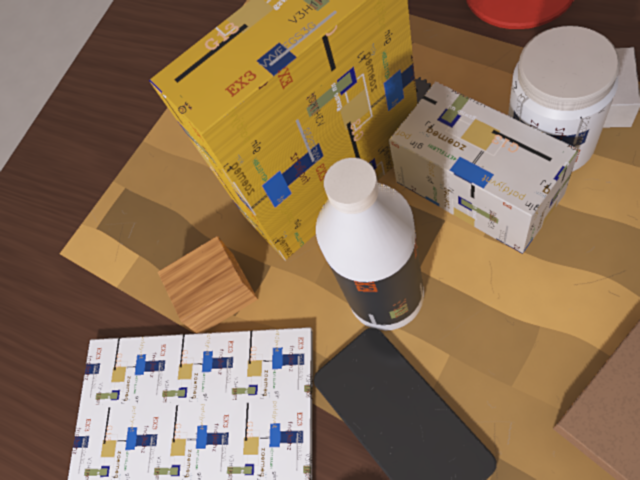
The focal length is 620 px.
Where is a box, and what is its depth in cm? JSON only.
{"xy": [481, 165], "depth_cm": 47.8}
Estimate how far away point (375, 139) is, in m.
0.52
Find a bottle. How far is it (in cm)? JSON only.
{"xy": [370, 245], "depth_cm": 38.0}
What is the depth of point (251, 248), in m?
0.57
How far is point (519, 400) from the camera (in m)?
0.47
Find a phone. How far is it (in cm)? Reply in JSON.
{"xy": [400, 414], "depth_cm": 47.8}
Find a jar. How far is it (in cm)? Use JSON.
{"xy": [566, 86], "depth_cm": 45.0}
